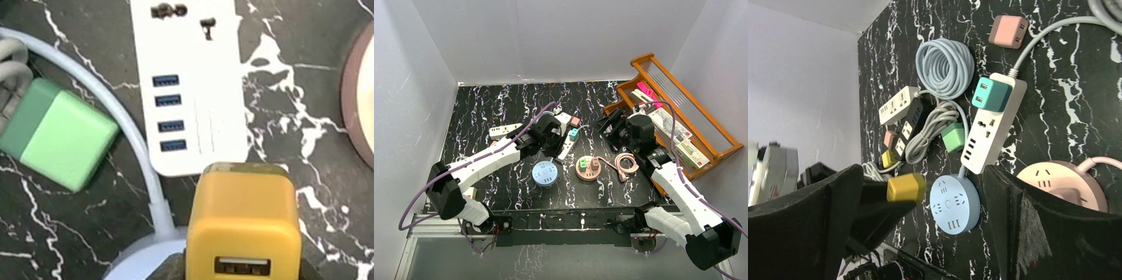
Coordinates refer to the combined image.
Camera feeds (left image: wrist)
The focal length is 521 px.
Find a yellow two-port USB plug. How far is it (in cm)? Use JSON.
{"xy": [240, 270], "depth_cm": 11.6}
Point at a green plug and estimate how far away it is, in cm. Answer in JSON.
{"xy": [57, 141], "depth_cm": 25.1}
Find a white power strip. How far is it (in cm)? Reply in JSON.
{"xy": [181, 20], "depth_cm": 24.3}
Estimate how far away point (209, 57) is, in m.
0.246
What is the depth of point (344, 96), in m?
0.276
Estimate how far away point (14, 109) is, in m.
0.260
